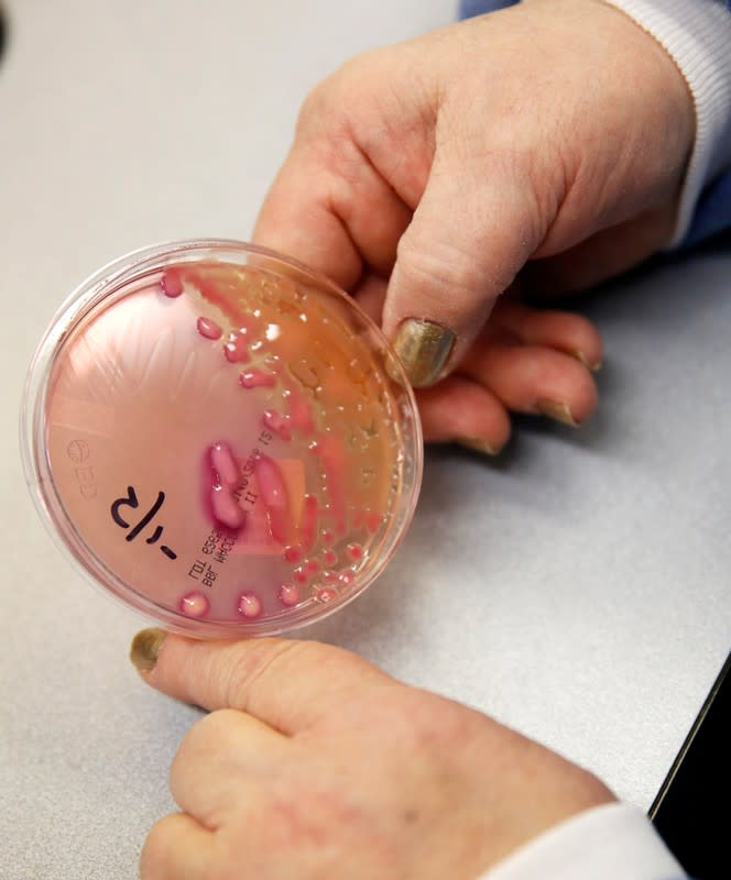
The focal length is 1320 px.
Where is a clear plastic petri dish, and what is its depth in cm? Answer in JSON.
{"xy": [222, 438], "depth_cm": 29.3}
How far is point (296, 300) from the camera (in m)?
0.311
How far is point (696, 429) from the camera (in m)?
0.334
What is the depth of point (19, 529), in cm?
32.6
